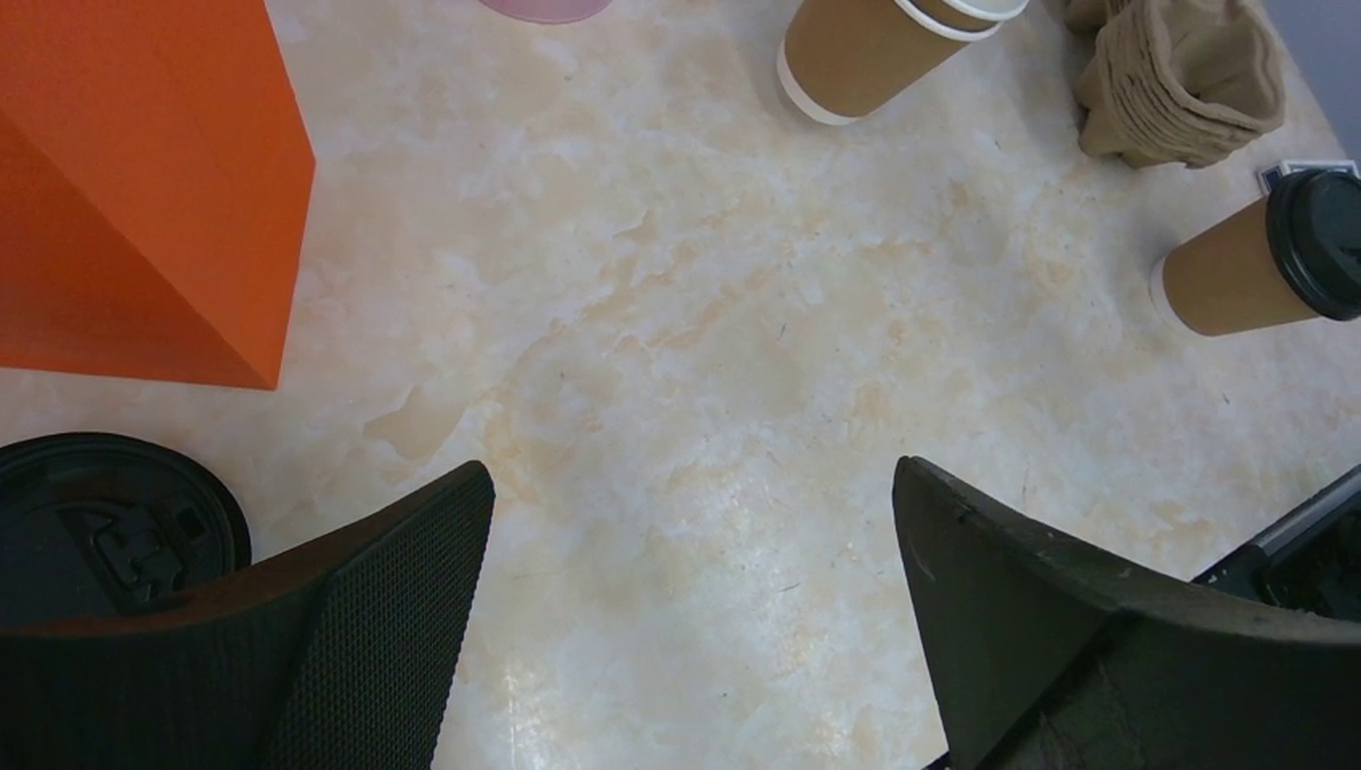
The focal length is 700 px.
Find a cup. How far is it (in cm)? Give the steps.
Pixel: (1263, 273)
Opposite edges: (1251, 203), (1266, 326)
Size in the image = sqrt((1266 - 1251)**2 + (326 - 203)**2) = 124 px
Physical size ~ 7.5 cm
Distance from the camera = focal length * physical size / size in the image = 700 * 7.5 / 124 = 42.3 cm
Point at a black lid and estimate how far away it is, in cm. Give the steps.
Pixel: (1316, 199)
Opposite edges: (1314, 170), (1314, 308)
Size in the image = 308 - 170 = 138 px
Physical size ~ 8.0 cm
Distance from the camera = focal length * physical size / size in the image = 700 * 8.0 / 138 = 40.6 cm
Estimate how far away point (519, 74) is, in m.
0.363
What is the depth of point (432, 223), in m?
0.329
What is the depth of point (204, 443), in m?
0.278
